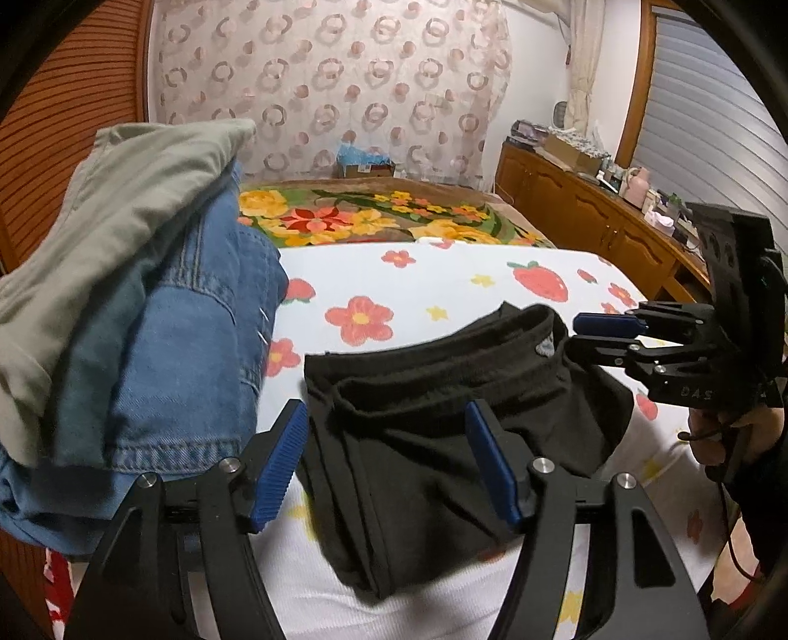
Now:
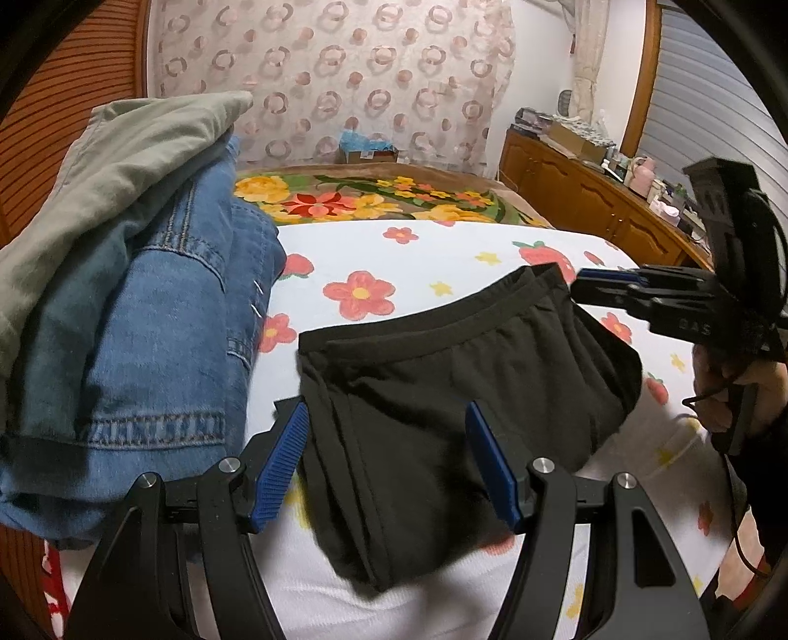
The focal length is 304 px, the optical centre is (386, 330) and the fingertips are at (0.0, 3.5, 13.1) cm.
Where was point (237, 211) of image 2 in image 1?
[241, 237]
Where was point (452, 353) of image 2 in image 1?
[447, 378]
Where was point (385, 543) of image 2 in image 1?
[386, 554]
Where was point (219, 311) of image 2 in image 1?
[232, 345]
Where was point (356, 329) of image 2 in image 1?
[359, 357]
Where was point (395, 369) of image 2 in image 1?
[394, 394]
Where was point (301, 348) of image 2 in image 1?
[306, 371]
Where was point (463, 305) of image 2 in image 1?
[461, 338]
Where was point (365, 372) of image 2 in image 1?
[368, 398]
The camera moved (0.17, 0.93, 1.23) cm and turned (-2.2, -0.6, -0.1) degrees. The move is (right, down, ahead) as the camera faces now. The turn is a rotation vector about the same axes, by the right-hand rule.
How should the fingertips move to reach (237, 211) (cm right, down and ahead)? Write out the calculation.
Match in image 1: (241, 237)
Lens distortion: too large to triangulate
Depth ≈ 20.5 cm
Right of the camera ≈ -11.7 cm
Down from the camera ≈ -9.4 cm
From the fingertips = (right, down, depth) - fingertips = (-11.7, -9.4, 20.5) - (0.0, 3.5, 13.1) = (-11.7, -12.9, 7.4) cm
Would closing now pinch that exact spot? no
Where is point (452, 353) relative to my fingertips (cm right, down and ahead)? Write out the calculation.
Match in image 1: (447, 378)
Lens distortion: too large to triangulate
Depth ≈ 16.6 cm
Right of the camera = (x - centre x) · depth / focal length = (452 - 386) · 16.6 / 304 = 3.6 cm
Down from the camera = (y - centre y) · depth / focal length = (353 - 330) · 16.6 / 304 = 1.3 cm
From the fingertips = (right, down, depth) - fingertips = (3.6, 1.3, 16.6) - (0.0, 3.5, 13.1) = (3.6, -2.2, 3.5) cm
Would closing now pinch that exact spot? no
